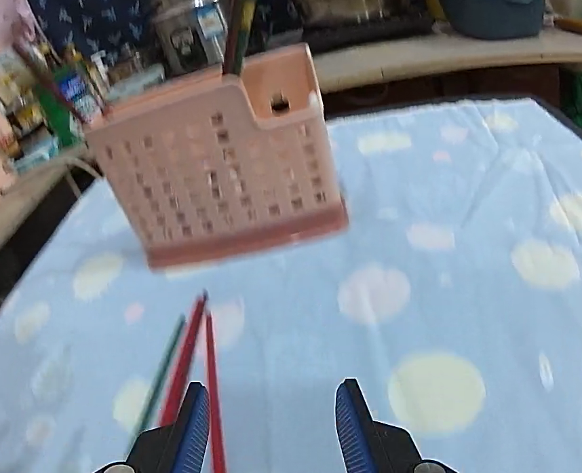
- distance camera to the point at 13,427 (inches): 10
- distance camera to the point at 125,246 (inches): 16
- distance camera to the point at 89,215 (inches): 20
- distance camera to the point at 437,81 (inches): 27
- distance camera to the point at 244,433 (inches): 8
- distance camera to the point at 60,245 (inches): 19
